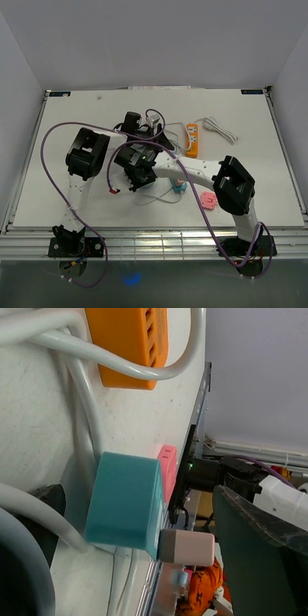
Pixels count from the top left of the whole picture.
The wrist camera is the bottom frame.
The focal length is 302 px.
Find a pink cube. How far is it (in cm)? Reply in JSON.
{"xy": [185, 548], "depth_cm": 23.6}
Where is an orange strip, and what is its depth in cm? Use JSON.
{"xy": [126, 329], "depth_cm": 15.7}
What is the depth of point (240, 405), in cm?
80.3
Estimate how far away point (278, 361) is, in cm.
66.9
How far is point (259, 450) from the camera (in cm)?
89.9
